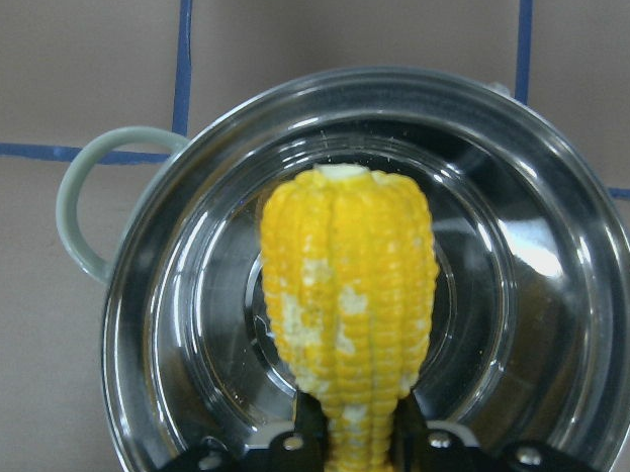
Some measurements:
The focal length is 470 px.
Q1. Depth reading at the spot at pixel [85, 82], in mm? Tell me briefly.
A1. Its depth is about 318 mm.

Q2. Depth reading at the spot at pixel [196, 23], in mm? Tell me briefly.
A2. Its depth is about 322 mm.

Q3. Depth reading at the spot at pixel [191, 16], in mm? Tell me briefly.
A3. Its depth is about 322 mm.

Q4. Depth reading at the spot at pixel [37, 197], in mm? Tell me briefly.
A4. Its depth is about 319 mm.

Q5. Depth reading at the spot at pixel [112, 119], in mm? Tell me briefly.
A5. Its depth is about 321 mm.

